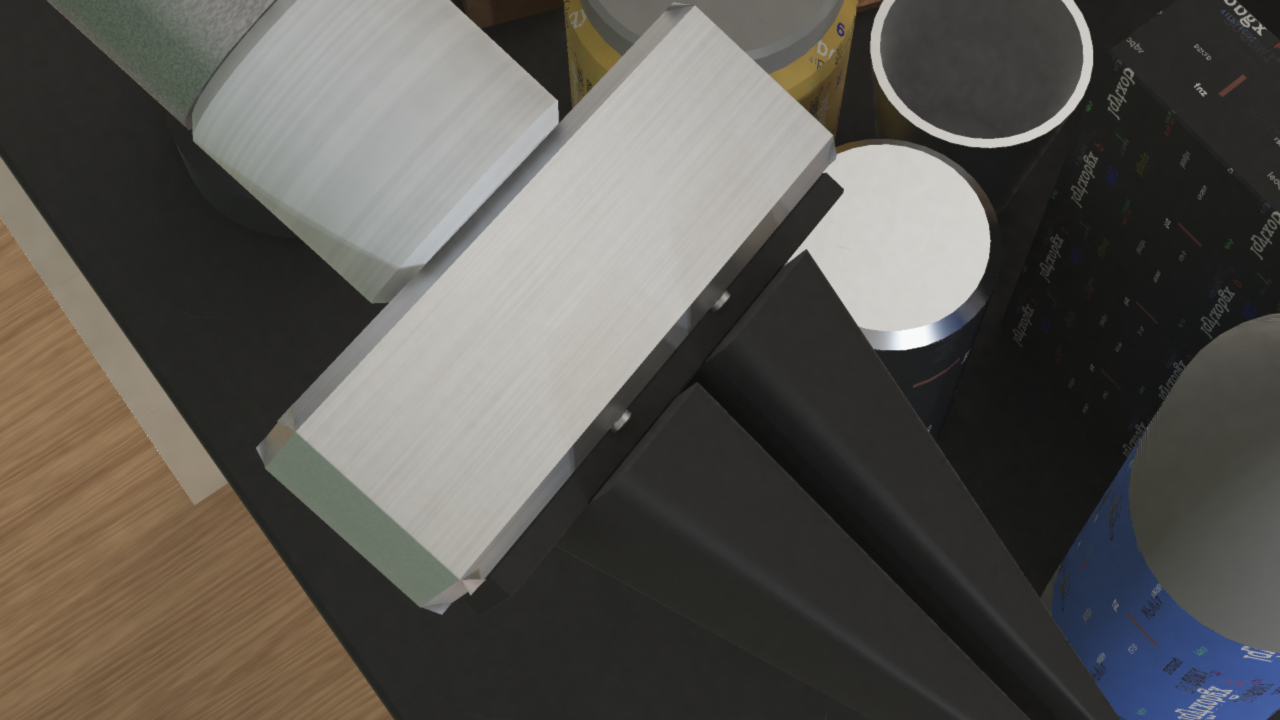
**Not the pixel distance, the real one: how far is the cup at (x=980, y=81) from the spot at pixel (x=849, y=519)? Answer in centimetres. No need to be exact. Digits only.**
34

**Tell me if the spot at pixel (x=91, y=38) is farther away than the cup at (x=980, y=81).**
no

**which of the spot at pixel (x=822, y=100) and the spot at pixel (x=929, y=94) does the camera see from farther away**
spot at pixel (x=929, y=94)

